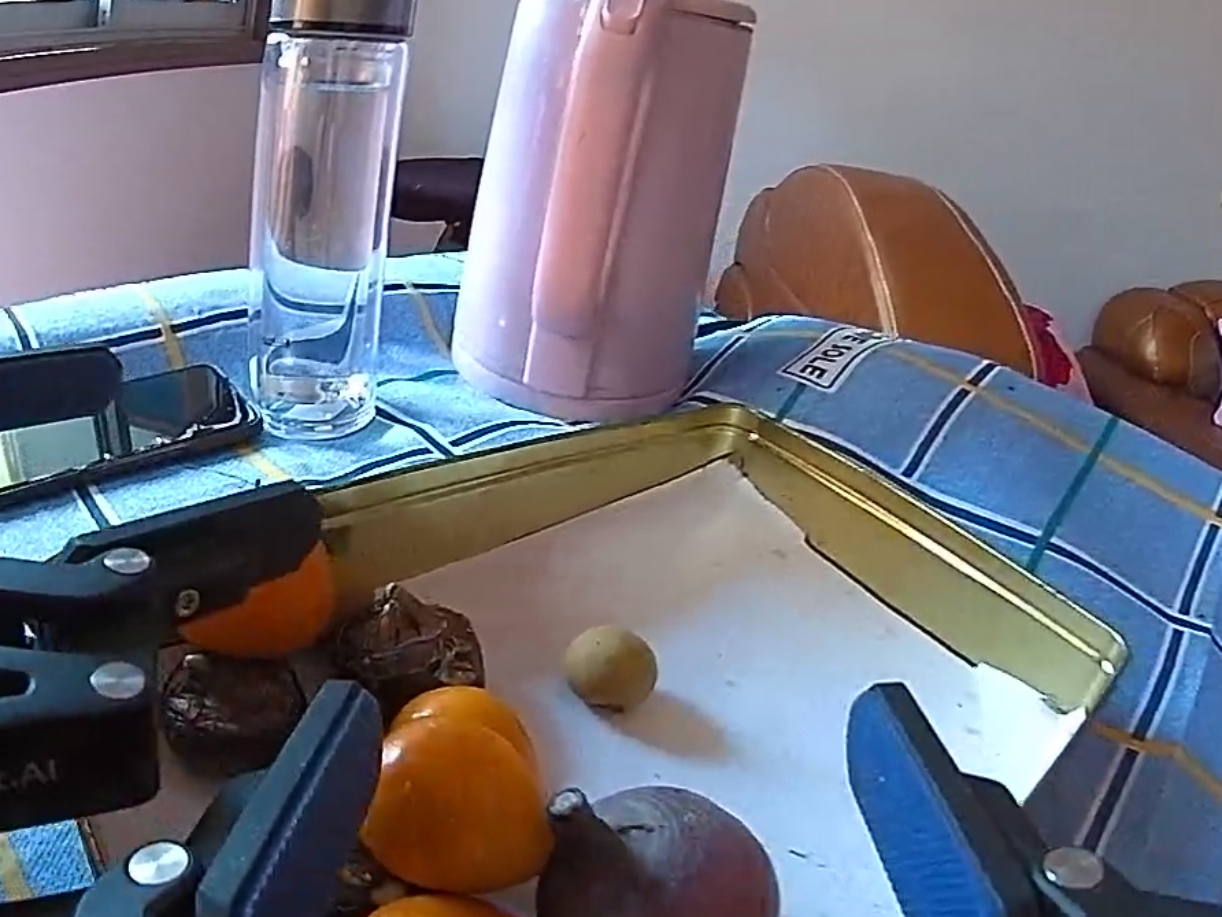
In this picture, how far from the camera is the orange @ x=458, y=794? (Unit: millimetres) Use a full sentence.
The depth of the orange @ x=458, y=794 is 149 millimetres.
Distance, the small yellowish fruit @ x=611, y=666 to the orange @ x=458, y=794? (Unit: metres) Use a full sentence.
The distance from the small yellowish fruit @ x=611, y=666 to the orange @ x=458, y=794 is 0.094 metres.
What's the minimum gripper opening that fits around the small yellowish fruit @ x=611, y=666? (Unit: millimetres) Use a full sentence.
The small yellowish fruit @ x=611, y=666 measures 28 millimetres across.
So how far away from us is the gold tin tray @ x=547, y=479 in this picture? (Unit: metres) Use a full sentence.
The camera sees the gold tin tray @ x=547, y=479 at a depth of 0.305 metres.
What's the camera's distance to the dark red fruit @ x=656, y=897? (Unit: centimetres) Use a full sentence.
Relative to the camera, the dark red fruit @ x=656, y=897 sits at a depth of 14.3 centimetres.
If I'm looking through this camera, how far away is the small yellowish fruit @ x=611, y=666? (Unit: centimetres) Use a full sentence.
From the lens, the small yellowish fruit @ x=611, y=666 is about 23.9 centimetres away.
